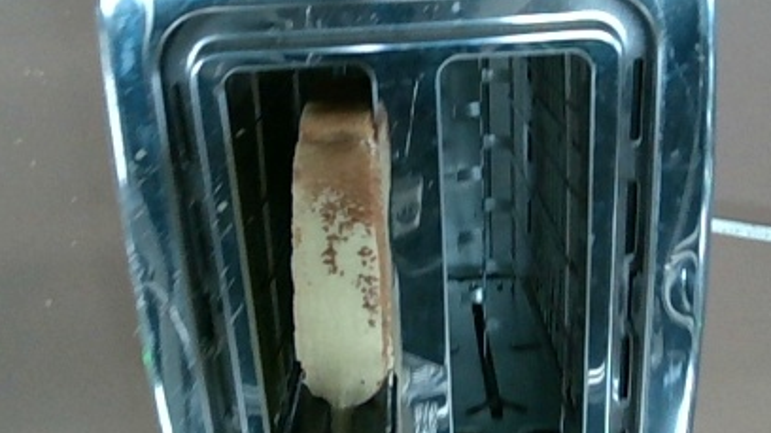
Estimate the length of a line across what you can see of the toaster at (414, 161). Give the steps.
Actual size ≈ 14.6 cm
Edges: (114, 149), (710, 174)
Size in pixels = sqrt((710 - 114)^2 + (174 - 149)^2) = 597 px
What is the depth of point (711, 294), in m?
0.386
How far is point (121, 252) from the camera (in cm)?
38.4
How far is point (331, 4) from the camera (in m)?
0.165
